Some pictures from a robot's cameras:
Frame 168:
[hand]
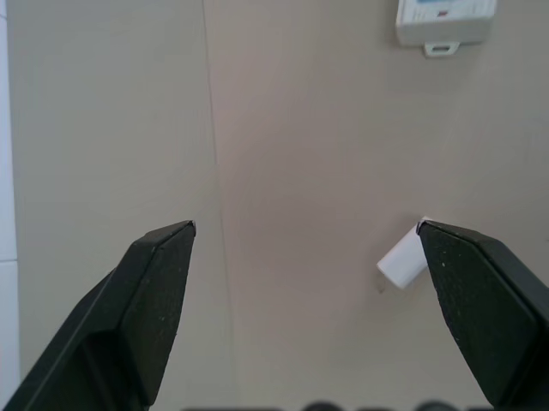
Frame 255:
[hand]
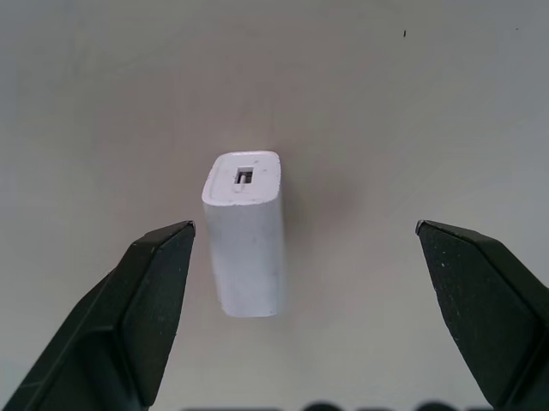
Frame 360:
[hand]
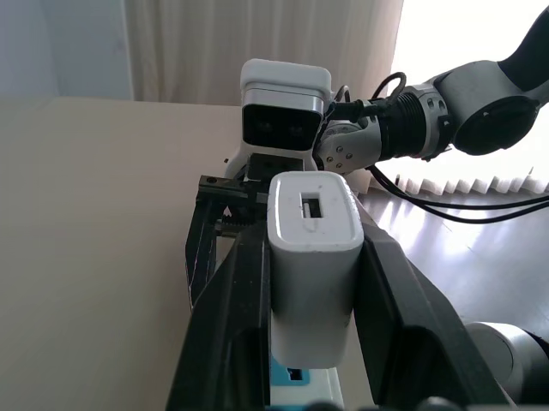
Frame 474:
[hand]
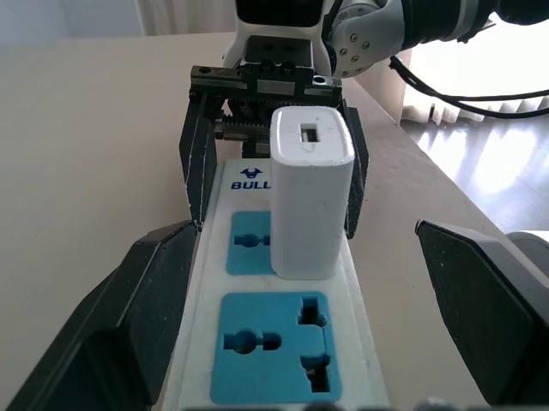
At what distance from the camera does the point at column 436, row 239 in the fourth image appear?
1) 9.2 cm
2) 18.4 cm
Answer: 1) 9.2 cm
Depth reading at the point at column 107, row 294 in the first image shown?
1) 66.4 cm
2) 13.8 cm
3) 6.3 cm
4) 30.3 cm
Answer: 3) 6.3 cm
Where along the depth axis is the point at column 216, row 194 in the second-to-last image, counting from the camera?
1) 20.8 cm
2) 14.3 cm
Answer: 1) 20.8 cm
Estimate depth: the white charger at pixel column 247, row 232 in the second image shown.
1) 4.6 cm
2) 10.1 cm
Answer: 2) 10.1 cm
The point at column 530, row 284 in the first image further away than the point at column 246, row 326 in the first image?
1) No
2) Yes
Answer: 1) No
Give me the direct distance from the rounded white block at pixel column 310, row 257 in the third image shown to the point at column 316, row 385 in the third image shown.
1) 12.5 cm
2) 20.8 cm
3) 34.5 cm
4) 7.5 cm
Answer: 1) 12.5 cm
